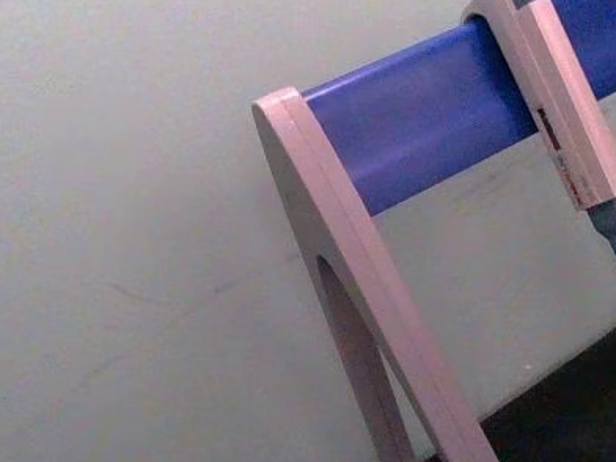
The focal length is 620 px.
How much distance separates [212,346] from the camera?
38.2 cm

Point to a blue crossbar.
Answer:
(440, 107)

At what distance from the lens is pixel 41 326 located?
35.4cm

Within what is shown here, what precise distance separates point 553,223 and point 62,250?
0.320 metres

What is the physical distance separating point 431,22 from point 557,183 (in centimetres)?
14.4

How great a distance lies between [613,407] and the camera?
317 mm

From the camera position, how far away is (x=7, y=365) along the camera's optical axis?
0.353 meters

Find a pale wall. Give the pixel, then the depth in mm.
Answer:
[47, 263], 349 mm

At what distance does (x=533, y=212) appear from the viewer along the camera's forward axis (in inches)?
16.61

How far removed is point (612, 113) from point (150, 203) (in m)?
0.320

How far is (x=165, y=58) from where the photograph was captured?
1.130 feet

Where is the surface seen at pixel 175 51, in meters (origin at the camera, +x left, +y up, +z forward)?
(0.072, 0.099, 0.345)

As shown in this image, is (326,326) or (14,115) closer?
(14,115)

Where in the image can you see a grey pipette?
(574, 131)

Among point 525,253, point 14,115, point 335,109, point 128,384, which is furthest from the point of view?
point 525,253

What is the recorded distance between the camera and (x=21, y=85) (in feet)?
1.079

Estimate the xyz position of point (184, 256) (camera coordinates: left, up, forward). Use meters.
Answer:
(0.071, -0.015, 0.368)

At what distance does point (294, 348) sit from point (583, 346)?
0.218 metres

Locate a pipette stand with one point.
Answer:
(377, 296)

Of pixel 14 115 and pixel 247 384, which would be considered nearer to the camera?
pixel 14 115

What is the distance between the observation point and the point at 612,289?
0.447 metres
